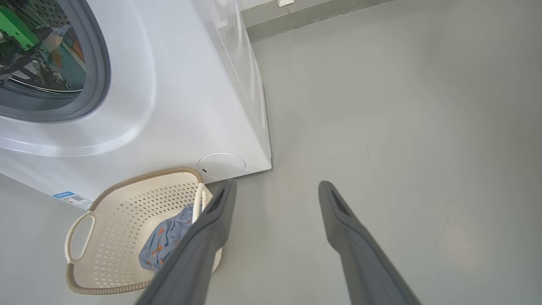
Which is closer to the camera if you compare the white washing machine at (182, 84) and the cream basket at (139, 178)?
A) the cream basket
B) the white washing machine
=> B)
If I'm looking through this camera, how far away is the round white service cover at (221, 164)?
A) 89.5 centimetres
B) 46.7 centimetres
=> B)
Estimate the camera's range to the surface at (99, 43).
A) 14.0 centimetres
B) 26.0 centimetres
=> B)
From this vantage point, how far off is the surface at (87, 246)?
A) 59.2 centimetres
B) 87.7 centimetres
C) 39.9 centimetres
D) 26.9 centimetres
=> C)
